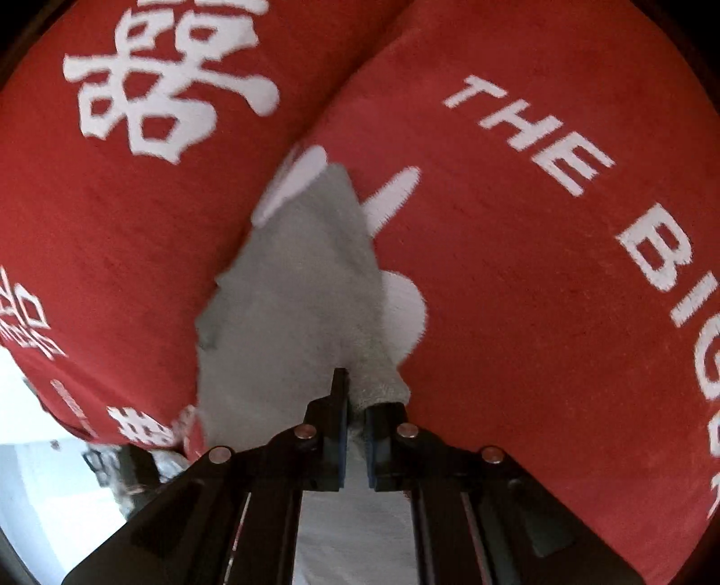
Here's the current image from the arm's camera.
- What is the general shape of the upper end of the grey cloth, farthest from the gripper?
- The upper end of the grey cloth narrows to a blunt point.
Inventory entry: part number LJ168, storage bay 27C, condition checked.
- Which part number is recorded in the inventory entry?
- Part number LJ168
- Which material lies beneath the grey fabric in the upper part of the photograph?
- Red fabric with white markings lies beneath the grey fabric.
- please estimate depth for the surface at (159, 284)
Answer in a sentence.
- The depth of the surface at (159, 284) is 25.4 centimeters.
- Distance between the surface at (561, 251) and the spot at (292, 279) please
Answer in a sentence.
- Going straight from the surface at (561, 251) to the spot at (292, 279) covers 17.2 centimeters.
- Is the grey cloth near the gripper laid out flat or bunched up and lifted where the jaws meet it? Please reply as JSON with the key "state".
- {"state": "bunched up and lifted"}
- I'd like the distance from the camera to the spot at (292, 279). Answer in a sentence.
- Measured from the camera, the spot at (292, 279) is 20.1 centimeters away.
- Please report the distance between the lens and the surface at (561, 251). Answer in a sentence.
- The surface at (561, 251) is at a depth of 9.2 centimeters.
